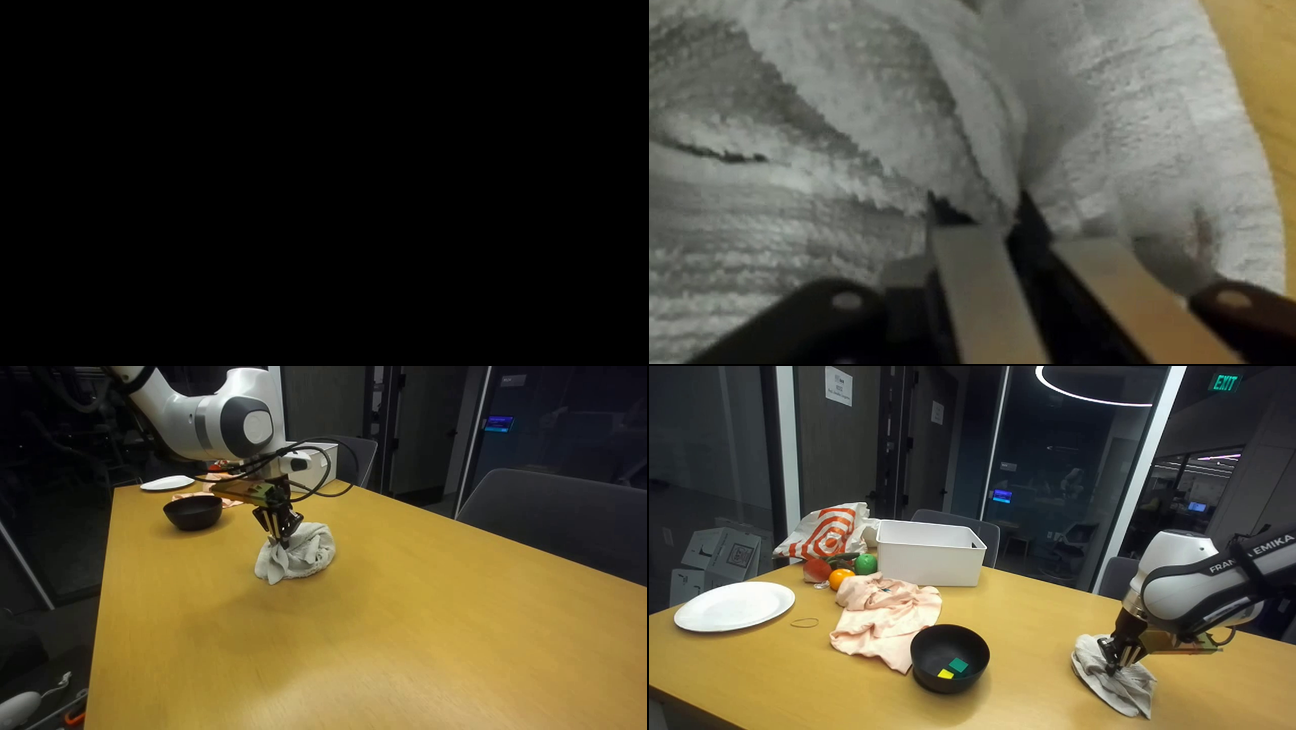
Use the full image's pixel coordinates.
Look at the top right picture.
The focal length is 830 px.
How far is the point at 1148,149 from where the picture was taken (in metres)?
0.185

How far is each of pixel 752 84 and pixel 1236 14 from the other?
4.26 inches

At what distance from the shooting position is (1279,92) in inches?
8.12

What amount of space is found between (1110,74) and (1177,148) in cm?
2.2

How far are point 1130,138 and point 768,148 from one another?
0.077 meters

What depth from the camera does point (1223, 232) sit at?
0.629 ft

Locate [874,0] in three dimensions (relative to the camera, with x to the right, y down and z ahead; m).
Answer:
(-0.018, -0.034, 0.155)

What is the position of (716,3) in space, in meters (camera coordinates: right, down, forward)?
(-0.053, -0.037, 0.164)

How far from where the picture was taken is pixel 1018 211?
0.526 ft

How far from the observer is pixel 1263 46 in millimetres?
200

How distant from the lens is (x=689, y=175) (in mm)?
168

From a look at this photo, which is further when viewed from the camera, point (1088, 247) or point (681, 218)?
point (681, 218)

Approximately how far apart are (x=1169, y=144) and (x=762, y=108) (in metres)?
0.087

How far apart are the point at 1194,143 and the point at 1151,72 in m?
0.018

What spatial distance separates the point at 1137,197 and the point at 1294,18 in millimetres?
55

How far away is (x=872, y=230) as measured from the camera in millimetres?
174

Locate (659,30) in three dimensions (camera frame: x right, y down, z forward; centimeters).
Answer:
(-6.5, -3.2, 16.4)

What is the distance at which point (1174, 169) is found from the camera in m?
0.187

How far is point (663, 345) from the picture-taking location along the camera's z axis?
163 millimetres
